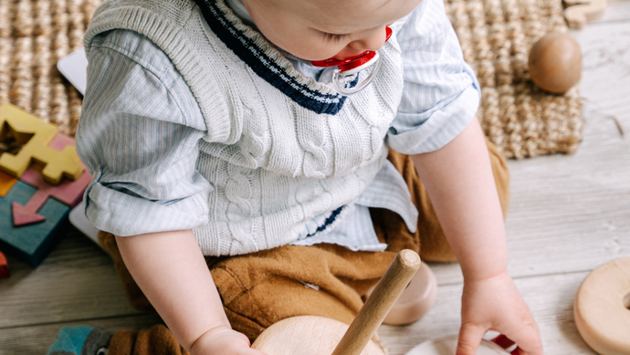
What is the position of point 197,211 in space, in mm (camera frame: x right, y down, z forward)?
(-83, 24, 591)

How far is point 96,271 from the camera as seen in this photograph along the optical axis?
81 centimetres

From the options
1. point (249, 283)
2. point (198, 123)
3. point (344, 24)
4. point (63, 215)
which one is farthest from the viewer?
point (63, 215)

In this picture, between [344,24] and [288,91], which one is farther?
[288,91]

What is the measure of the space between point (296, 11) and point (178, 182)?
6.6 inches

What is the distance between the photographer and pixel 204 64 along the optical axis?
0.54m

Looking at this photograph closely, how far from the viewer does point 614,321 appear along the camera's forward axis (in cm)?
71

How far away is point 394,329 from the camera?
29.6 inches

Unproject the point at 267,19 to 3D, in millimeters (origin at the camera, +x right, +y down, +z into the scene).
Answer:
(-27, -92, 485)

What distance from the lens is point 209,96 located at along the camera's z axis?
0.54m

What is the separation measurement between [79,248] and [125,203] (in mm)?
285

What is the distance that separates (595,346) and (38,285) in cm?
52

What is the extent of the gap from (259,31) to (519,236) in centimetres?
39

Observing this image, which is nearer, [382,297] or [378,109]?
[382,297]

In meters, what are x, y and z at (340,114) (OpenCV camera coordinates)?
(0.02, -0.05, 0.60)

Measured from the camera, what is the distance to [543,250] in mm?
794

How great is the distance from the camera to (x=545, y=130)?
0.86 m

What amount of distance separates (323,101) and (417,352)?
0.26m

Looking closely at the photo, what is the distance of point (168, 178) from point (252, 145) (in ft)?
0.21

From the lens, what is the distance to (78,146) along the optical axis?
0.58 metres

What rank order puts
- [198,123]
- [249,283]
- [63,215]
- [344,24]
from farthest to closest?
1. [63,215]
2. [249,283]
3. [198,123]
4. [344,24]

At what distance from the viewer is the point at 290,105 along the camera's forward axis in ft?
1.88

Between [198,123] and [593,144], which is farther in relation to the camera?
[593,144]
